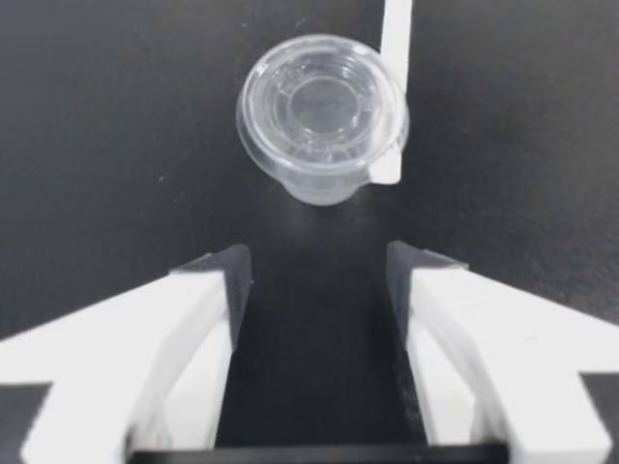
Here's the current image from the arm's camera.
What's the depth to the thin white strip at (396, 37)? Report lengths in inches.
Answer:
8.5 in
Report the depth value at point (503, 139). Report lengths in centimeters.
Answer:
19.9 cm
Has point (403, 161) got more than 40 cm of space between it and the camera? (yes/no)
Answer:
No
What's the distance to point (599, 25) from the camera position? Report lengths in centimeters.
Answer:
22.1 cm
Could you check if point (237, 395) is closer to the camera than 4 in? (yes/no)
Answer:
No
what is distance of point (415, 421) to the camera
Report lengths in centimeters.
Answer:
16.1 cm
